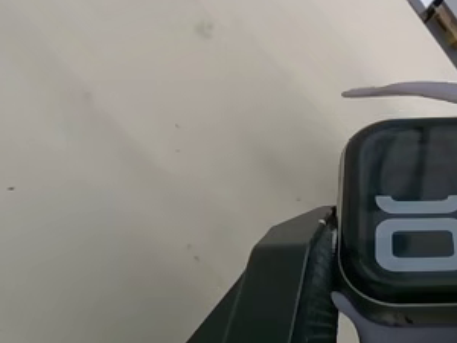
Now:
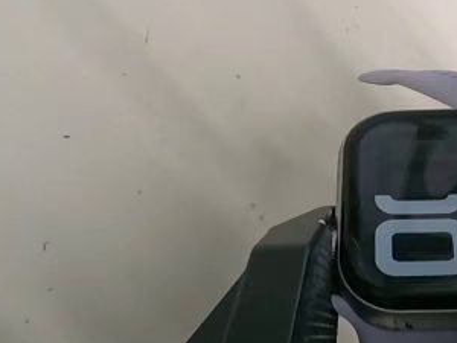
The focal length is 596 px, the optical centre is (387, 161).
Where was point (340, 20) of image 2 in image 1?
[281, 65]
